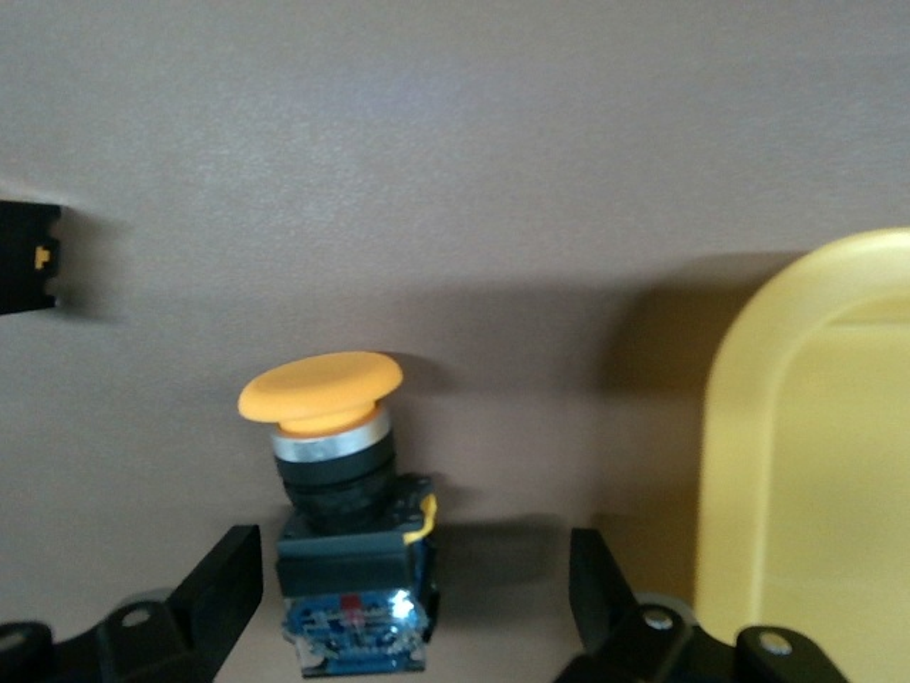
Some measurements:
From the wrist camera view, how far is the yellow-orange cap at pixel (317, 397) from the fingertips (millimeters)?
67
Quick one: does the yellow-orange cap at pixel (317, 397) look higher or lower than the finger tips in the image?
higher
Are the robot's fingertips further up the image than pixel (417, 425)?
no
